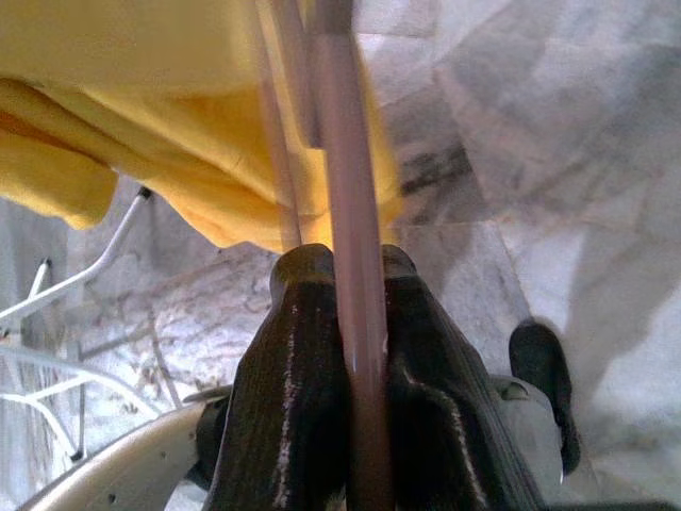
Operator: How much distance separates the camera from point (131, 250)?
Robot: ~43.9 inches
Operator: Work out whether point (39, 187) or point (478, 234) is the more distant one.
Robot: point (478, 234)
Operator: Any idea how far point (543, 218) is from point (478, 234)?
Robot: ~3.6 inches
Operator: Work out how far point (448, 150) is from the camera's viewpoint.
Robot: ~26.9 inches
